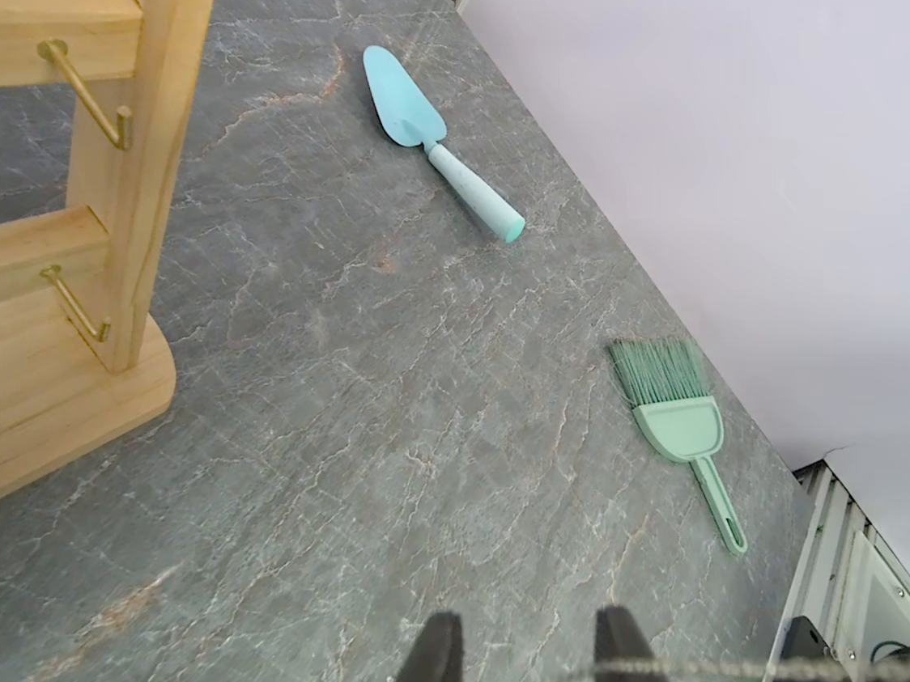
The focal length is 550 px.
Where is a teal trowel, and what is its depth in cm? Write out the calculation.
Location: (412, 123)
Opposite edges: (363, 60), (507, 242)
Span in the image = √((507 − 363)² + (242 − 60)²) = 232 px
Physical span ≈ 19.2 cm
Distance = focal length × physical span / span in the image = 550 × 19.2 / 232 = 45.5 cm
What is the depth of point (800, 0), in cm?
52.0
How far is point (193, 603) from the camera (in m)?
0.239
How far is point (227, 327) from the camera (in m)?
0.308
